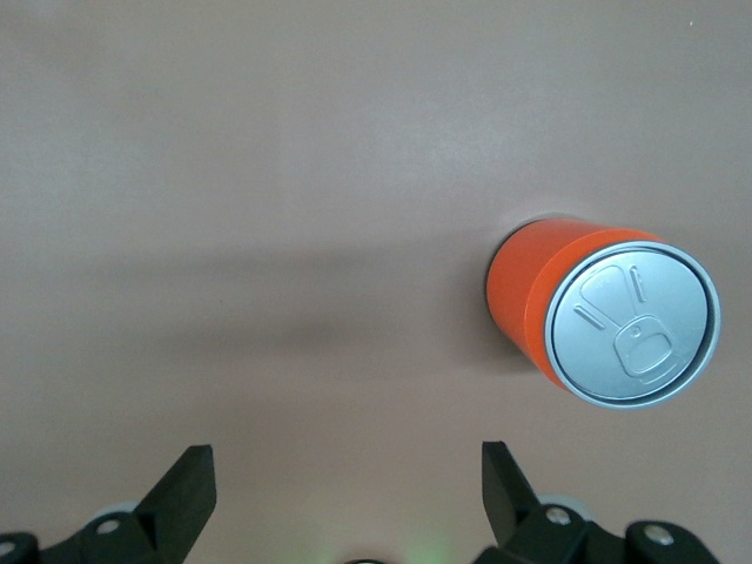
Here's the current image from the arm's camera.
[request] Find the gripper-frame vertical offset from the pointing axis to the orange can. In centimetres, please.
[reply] Approximately 0.5 centimetres up.
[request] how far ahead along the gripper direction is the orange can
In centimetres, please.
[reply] Roughly 25.8 centimetres ahead of the tips.
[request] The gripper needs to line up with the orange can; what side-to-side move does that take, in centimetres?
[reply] About 23.1 centimetres to the right, I think.
